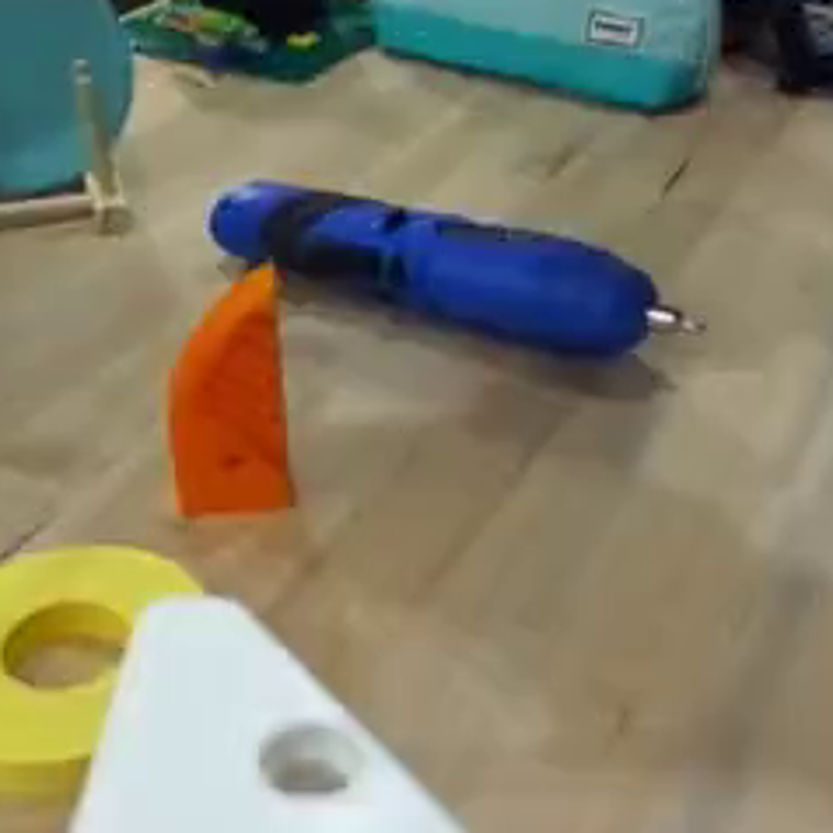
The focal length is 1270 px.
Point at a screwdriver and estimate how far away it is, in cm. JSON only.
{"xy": [526, 285], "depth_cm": 51.4}
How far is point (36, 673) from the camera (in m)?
0.380
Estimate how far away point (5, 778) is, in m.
0.341
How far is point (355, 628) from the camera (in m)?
0.402
